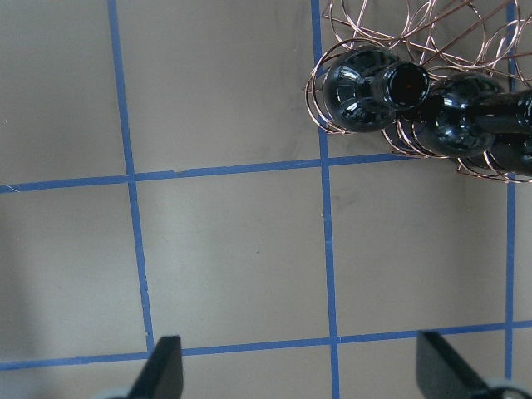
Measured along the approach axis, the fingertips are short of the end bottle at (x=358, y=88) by 5.9 inches.
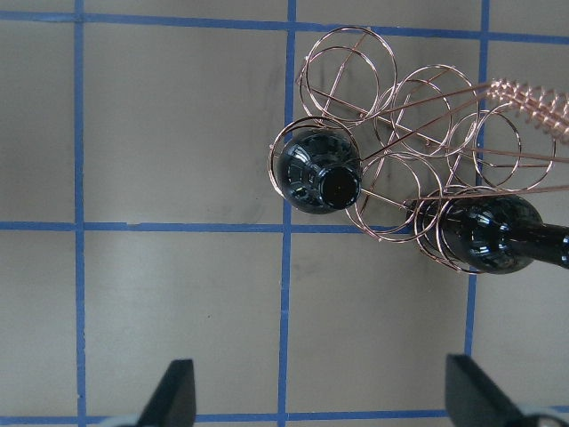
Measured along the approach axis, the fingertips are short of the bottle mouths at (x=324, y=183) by 3.6 inches.
